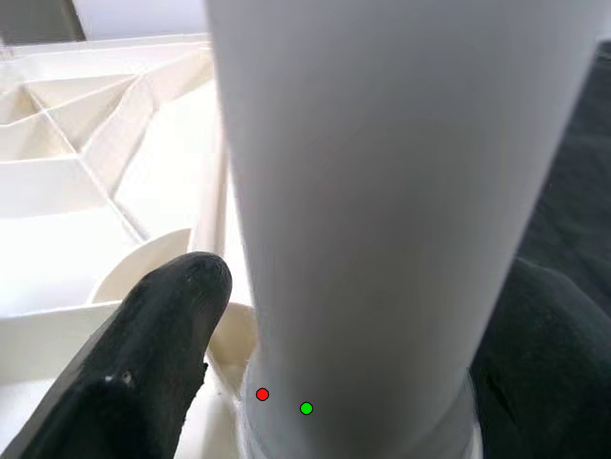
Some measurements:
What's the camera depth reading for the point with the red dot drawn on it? 6.9 cm.
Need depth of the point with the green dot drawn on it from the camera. 6.0 cm.
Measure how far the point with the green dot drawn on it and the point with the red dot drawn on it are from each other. 1.2 cm.
